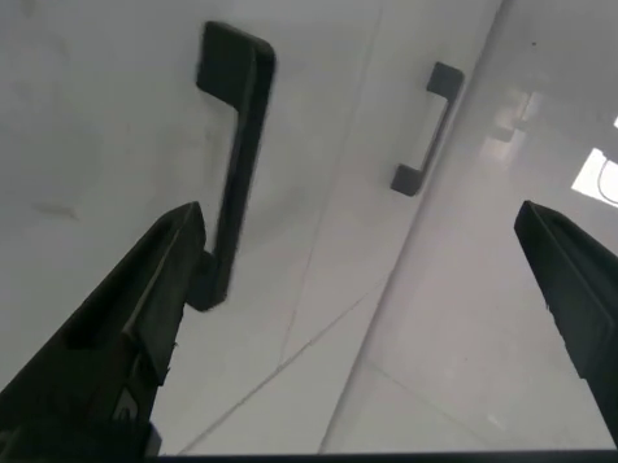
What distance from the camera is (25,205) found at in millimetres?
122

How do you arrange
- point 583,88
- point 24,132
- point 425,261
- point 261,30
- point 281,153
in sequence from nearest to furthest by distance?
point 24,132 < point 261,30 < point 281,153 < point 583,88 < point 425,261

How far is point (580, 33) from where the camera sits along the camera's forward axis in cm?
44.5

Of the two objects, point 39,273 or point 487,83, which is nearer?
point 39,273

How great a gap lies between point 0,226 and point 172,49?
69mm

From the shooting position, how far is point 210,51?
0.465 ft

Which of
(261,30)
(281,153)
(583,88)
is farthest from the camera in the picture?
(583,88)

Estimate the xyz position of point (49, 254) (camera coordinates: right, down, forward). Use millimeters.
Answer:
(-78, 7, 134)

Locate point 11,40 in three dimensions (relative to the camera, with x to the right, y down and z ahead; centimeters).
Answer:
(-6.9, -4.4, 10.3)

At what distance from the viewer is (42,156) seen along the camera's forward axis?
0.393 ft

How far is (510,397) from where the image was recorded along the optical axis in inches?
22.54

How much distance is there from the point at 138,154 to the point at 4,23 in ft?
0.159

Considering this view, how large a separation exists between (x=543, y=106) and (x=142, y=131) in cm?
48.0

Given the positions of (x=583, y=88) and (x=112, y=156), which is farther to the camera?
(x=583, y=88)

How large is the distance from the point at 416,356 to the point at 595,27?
0.473m

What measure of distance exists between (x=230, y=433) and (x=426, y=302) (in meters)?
0.382

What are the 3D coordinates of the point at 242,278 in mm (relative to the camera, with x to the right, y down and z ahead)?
(-35, 25, 231)

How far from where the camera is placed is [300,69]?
19.3cm

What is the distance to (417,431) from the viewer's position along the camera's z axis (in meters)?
0.674

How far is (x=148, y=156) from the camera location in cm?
14.5

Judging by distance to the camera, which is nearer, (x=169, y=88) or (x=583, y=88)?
(x=169, y=88)

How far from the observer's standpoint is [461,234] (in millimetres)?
566
